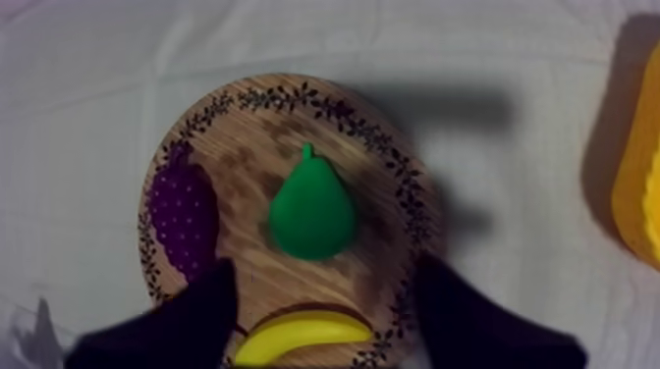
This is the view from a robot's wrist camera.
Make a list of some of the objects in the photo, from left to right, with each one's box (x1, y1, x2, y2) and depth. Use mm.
- round wooden plate: [138, 75, 443, 368], 333 mm
- purple toy grapes: [147, 143, 219, 283], 306 mm
- yellow object: [235, 310, 371, 366], 293 mm
- green toy pear: [268, 143, 357, 260], 272 mm
- yellow object: [612, 46, 660, 270], 178 mm

